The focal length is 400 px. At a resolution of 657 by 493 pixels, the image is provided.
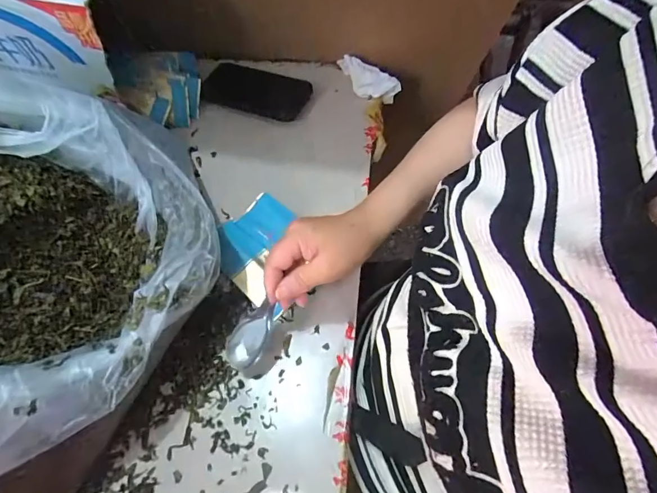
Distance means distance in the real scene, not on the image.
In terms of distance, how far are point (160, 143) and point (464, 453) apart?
1.672ft

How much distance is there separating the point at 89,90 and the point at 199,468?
0.46 m

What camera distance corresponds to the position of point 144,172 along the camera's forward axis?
0.39m

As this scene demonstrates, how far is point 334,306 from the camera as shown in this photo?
433 millimetres

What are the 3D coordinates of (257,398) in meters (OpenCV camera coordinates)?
(-0.070, 0.151, 0.396)

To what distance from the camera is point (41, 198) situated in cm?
35.3

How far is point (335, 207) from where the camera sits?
1.733ft

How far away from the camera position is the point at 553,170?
23.9cm

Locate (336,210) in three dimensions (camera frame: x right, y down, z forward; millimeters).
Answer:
(10, -47, 529)

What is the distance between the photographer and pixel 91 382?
0.31m

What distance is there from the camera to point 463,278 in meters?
0.26

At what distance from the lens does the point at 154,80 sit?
55.1 cm

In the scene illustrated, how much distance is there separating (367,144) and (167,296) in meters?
0.34

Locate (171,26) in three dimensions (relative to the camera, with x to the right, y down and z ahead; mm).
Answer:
(-205, -288, 521)

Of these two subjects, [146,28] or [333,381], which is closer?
[333,381]

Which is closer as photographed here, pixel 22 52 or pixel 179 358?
pixel 179 358

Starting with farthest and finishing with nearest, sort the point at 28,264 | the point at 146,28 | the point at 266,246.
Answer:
the point at 146,28
the point at 266,246
the point at 28,264

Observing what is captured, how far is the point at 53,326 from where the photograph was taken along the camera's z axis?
13.67 inches

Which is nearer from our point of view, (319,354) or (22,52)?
(319,354)

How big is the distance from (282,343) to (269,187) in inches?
8.50

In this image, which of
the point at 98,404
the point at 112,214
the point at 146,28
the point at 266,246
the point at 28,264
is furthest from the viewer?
the point at 146,28

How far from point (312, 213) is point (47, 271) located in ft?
0.97

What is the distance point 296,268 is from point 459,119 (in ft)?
0.73
